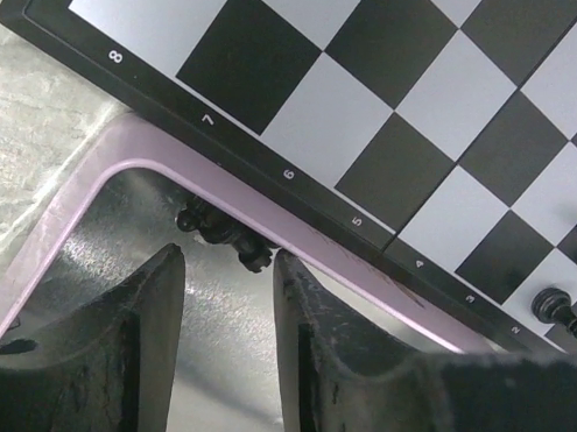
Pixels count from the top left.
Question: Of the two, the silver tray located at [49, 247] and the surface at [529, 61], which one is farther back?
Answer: the surface at [529, 61]

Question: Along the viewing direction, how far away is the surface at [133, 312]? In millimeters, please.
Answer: about 91 millimeters

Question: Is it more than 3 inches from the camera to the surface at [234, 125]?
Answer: yes

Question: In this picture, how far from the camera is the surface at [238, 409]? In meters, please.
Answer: about 0.216 meters

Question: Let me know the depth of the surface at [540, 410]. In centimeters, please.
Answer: about 3.3 centimeters

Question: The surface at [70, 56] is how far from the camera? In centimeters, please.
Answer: about 12.9 centimeters

